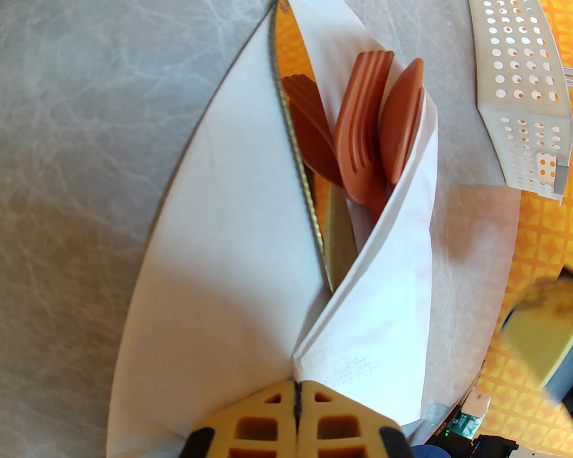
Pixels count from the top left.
> Is distance camera to the spot at pixel <471, 101> smaller than 20 inches? Write 1 for yes and 0 for no.
1
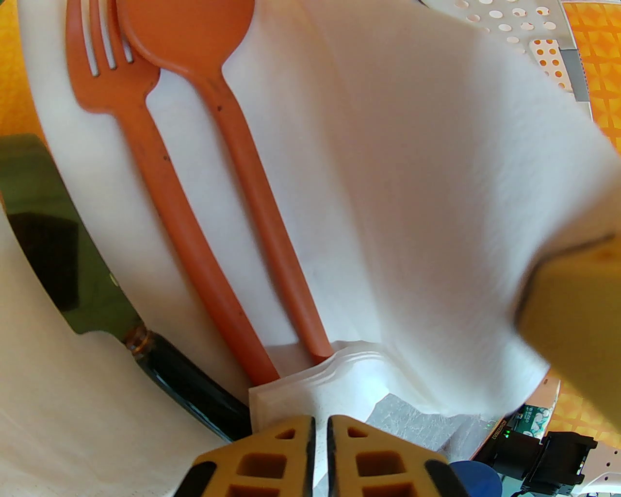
> Is distance camera to the spot at pixel <253, 180> smaller than 1 inch? Write 1 for yes and 0 for no.
0
